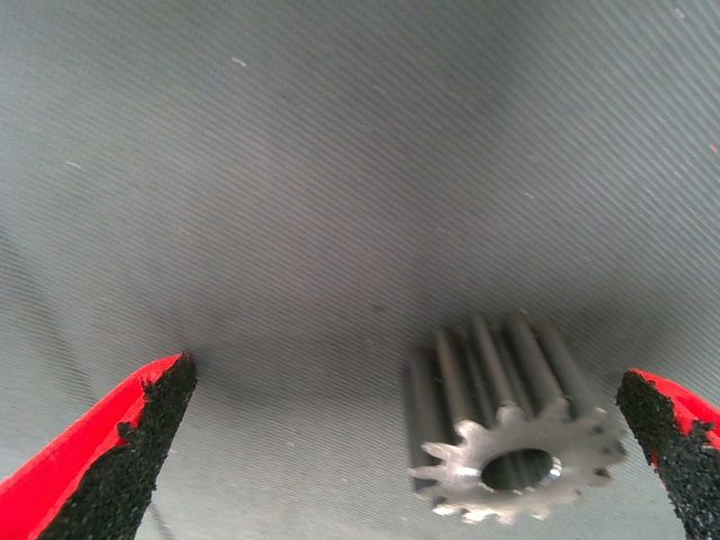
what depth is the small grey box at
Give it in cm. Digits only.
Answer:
Small grey box not visible
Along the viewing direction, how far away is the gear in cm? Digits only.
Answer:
7.1
